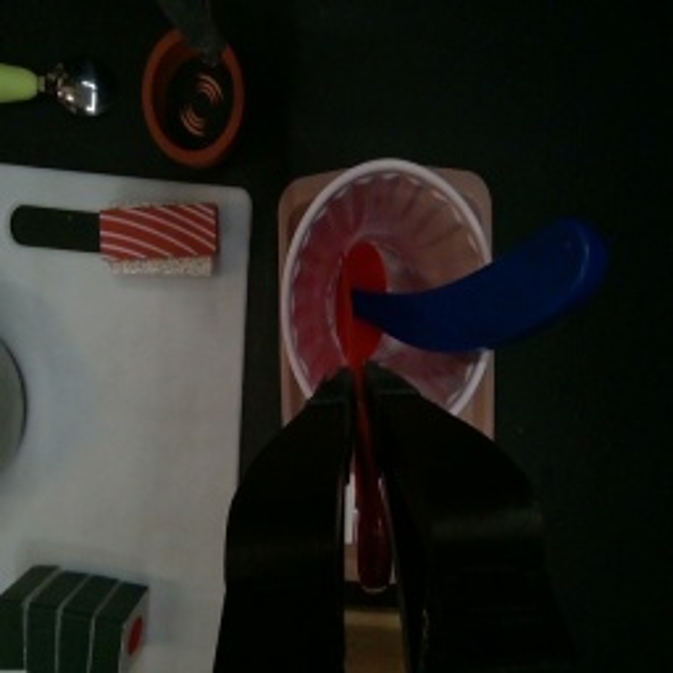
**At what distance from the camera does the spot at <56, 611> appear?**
29.3 centimetres

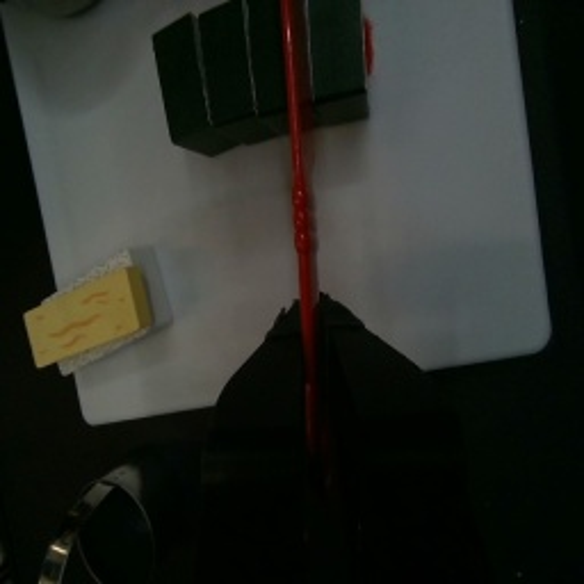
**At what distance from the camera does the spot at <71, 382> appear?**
23.5 centimetres

